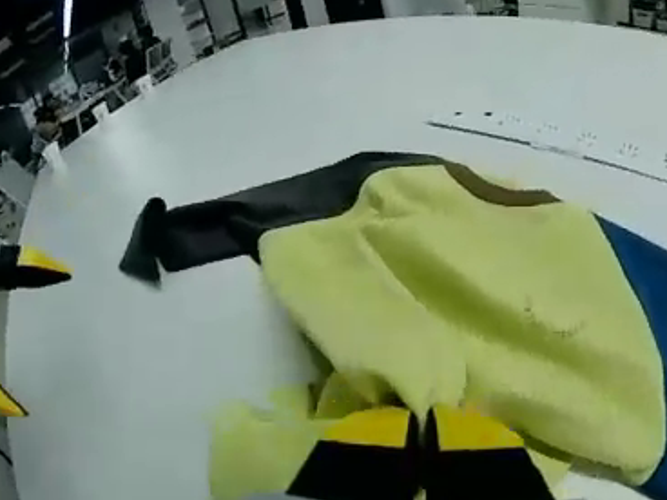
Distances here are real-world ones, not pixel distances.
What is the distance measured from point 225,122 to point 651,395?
0.671 metres

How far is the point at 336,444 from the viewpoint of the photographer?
0.092 m

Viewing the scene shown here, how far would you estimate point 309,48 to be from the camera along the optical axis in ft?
3.123

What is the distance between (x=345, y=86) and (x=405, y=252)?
45.0cm

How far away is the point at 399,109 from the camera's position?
444mm

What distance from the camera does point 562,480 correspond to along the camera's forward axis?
0.121 metres

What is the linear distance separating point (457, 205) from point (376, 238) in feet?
0.223

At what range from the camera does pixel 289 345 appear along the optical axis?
23.3 centimetres

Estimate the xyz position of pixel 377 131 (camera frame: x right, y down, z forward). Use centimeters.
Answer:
(4.8, -13.4, 41.4)

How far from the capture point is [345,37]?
93.1 centimetres

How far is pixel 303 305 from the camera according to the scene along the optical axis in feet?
0.641

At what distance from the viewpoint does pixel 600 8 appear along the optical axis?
5.178 feet

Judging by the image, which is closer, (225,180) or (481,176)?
(481,176)

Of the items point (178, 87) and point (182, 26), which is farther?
point (182, 26)

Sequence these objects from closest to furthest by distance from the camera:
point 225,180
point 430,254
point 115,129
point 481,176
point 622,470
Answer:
point 622,470 → point 430,254 → point 481,176 → point 225,180 → point 115,129

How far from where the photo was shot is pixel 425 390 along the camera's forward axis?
127 mm

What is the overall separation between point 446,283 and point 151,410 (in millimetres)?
211

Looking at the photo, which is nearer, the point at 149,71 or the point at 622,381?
the point at 622,381

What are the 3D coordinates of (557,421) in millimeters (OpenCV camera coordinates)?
(89, 75, 128)

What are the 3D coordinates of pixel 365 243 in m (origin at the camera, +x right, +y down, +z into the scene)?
(0.019, -0.004, 0.228)

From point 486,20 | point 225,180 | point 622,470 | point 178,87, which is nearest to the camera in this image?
point 622,470

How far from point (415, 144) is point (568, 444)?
1.025ft

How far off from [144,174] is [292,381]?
50.4cm
